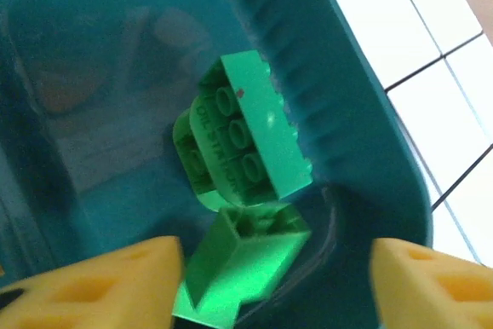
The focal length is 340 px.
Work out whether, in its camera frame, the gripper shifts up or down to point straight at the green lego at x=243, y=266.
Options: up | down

down

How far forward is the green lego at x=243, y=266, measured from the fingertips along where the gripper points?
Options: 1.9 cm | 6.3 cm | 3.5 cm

1.9 cm

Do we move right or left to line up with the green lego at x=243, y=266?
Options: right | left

left

